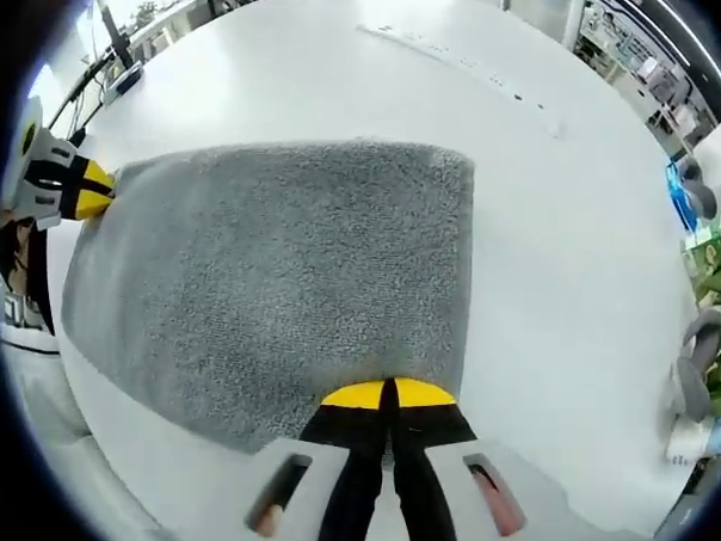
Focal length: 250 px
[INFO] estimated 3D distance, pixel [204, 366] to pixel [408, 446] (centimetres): 11.5
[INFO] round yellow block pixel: not visible
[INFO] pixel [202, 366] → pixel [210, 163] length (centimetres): 12.9
